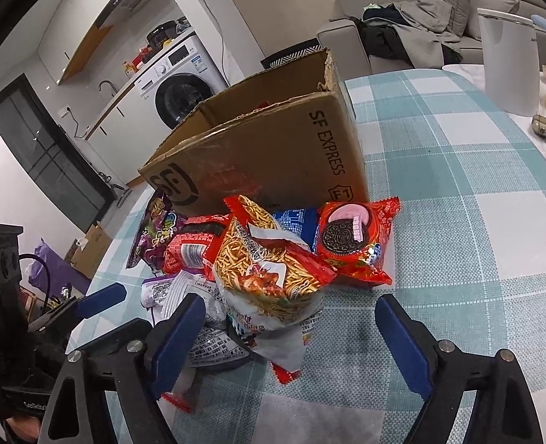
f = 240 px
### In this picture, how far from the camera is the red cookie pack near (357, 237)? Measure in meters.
Roughly 0.153 metres

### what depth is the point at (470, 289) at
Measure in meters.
Roughly 0.116 metres

